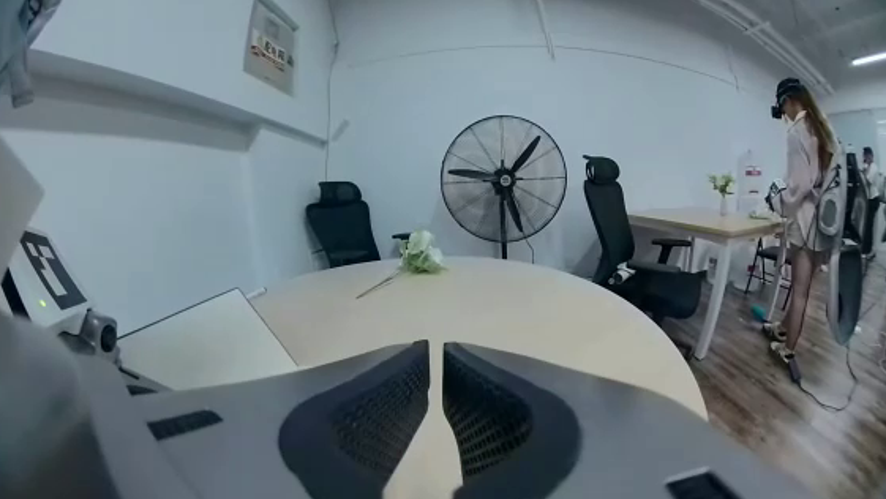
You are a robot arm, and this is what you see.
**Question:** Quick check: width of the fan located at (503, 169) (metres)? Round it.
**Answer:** ~0.80 metres

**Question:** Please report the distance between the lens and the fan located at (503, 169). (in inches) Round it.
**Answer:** ~57 inches

